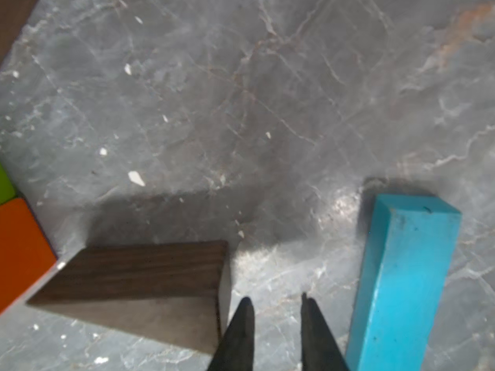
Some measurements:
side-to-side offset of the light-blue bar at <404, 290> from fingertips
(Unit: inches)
1.9in right

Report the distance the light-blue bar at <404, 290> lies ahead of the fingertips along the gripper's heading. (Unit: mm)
12mm

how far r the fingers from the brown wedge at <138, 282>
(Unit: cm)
5.1cm

